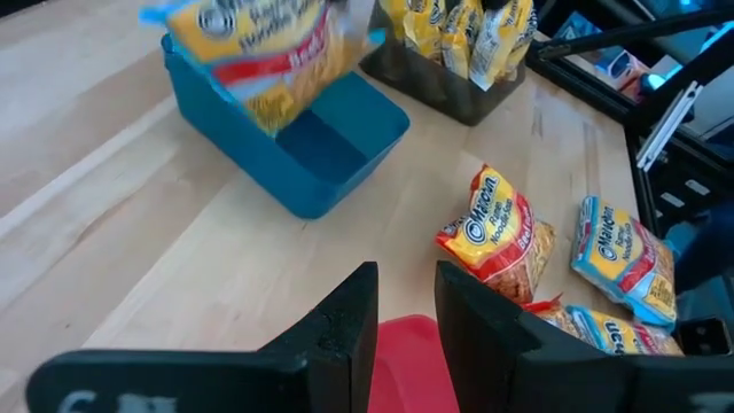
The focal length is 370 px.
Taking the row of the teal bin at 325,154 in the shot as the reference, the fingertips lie below it.
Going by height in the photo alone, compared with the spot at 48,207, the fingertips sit lower.
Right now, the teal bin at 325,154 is 27.4cm from the gripper tips.
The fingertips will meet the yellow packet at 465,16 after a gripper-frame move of 9.9cm to the right, 12.1cm up and 38.6cm forward.
